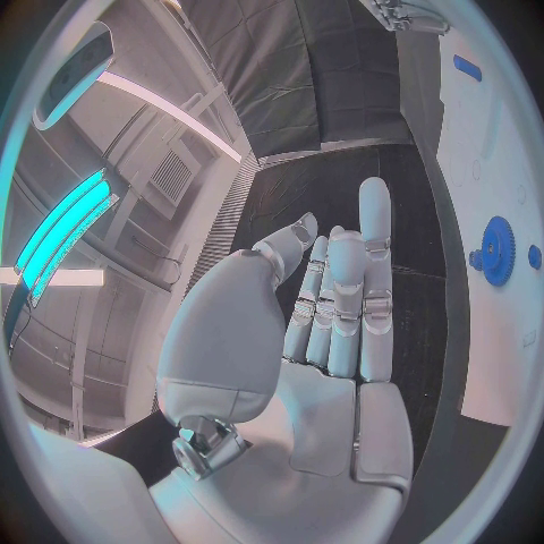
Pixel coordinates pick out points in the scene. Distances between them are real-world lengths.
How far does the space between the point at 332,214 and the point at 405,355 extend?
0.672 meters

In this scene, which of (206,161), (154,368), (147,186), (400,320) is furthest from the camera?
(206,161)

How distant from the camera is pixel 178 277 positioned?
3.857ft

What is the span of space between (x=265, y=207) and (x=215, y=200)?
0.685m

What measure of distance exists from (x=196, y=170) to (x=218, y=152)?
42.3 centimetres

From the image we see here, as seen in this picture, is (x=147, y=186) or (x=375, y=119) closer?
(x=375, y=119)

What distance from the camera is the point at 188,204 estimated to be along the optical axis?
1.546 meters

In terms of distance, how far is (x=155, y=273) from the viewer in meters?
1.366

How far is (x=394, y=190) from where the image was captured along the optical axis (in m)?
0.676

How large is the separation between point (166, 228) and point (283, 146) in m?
1.368

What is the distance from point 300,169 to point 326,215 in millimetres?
431

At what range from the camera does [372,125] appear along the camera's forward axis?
73.2cm

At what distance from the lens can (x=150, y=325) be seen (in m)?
1.090

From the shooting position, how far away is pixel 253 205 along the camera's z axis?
3.603 ft

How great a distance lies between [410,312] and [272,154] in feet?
4.313

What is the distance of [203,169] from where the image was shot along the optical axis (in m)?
1.648

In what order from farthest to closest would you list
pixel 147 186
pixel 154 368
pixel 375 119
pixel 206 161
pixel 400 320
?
pixel 206 161 > pixel 147 186 > pixel 154 368 > pixel 375 119 > pixel 400 320

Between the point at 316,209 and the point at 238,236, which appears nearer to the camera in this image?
the point at 316,209

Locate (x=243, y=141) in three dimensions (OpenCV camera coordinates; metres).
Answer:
(-0.442, -1.475, 1.817)

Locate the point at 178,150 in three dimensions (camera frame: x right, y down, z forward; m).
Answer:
(-1.050, -1.075, 1.278)

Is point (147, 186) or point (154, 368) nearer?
point (154, 368)

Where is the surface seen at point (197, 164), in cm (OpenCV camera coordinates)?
(-90.6, -102.2, 150.7)

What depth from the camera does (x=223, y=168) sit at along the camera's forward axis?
64.41 inches
